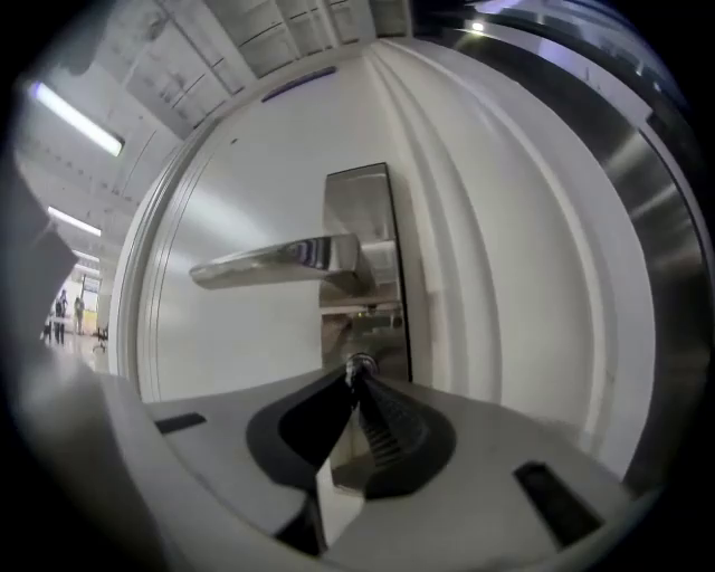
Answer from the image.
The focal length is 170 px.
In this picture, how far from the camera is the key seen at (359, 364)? Estimated at 0.119 m.
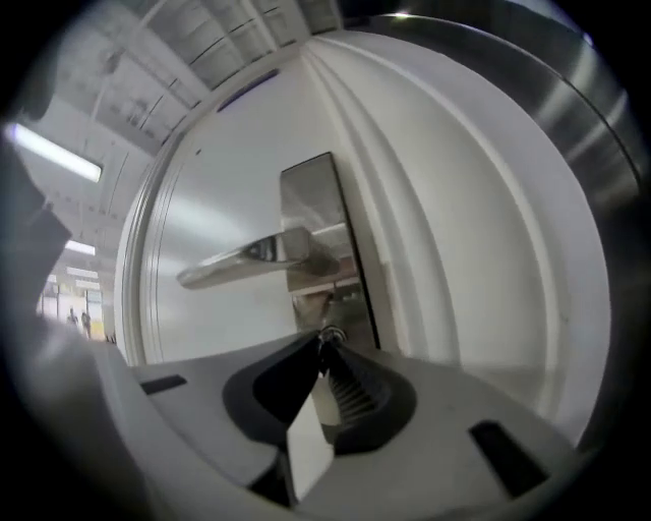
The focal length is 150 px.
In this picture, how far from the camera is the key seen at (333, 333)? Estimated at 0.121 m.
